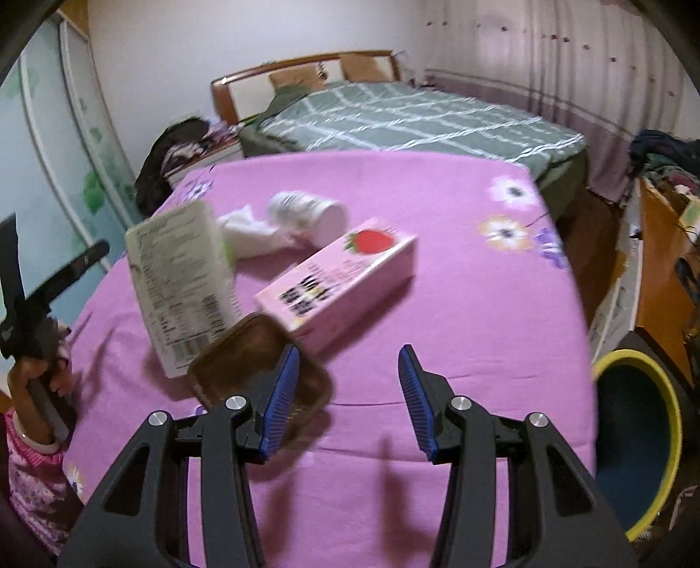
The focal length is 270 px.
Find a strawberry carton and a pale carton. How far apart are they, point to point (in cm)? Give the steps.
Strawberry carton: at (337, 280), depth ~ 18.3 cm
Pale carton: at (183, 284), depth ~ 16.2 cm
Gap in the image plane ~ 10.6 cm
Depth gap = 18.3 - 16.2 = 2.1 cm
Total distance = sqrt(gap in the image plane**2 + depth gap**2) = sqrt(10.6**2 + 2.1**2) = 10.8 cm
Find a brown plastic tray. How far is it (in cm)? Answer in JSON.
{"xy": [258, 363], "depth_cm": 15.8}
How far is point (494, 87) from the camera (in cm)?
196.0
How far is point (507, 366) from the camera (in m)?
0.162
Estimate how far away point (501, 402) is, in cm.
14.6
